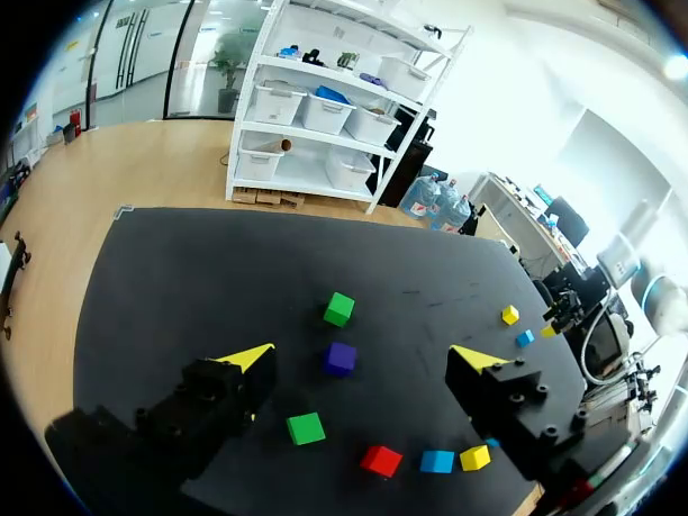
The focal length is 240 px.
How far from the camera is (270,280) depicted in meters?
0.324

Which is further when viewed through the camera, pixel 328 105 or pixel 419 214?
pixel 419 214

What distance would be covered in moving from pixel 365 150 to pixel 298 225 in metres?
1.307

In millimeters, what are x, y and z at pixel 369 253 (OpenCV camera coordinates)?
(47, -8, 440)

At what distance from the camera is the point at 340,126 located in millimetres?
1344

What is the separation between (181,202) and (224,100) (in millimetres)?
1954

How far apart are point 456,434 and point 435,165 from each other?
2720 millimetres

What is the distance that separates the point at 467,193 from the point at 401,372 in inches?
121.78

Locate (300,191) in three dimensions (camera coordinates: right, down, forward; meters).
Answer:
(-0.312, -0.472, 1.626)

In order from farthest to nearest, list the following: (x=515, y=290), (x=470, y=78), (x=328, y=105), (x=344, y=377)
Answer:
(x=470, y=78) > (x=328, y=105) > (x=515, y=290) > (x=344, y=377)

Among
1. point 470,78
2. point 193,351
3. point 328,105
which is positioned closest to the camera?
point 193,351

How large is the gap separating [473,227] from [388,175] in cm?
78.3

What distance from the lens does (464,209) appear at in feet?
6.408

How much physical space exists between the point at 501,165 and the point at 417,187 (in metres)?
1.551

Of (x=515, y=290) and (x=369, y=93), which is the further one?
(x=369, y=93)

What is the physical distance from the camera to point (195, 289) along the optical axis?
26.7 centimetres

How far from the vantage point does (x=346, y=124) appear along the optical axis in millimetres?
1526

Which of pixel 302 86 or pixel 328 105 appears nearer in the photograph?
pixel 328 105

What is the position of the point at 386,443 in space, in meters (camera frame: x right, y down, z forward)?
(0.046, 0.222, 0.216)

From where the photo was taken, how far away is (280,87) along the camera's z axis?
109.6 cm

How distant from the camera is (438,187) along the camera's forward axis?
6.785ft

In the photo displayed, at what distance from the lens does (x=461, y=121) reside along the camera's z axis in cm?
203.9

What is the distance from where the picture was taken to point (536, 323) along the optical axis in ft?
1.672
